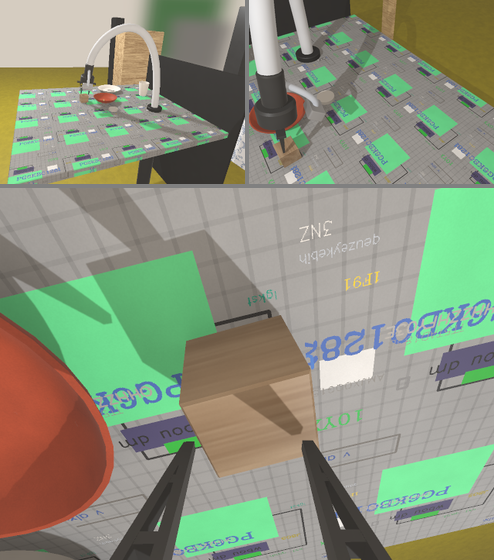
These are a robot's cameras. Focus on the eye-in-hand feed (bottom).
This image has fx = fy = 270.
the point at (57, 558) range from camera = 21.2 centimeters
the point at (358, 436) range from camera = 17.8 centimeters
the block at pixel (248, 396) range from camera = 8.7 centimeters
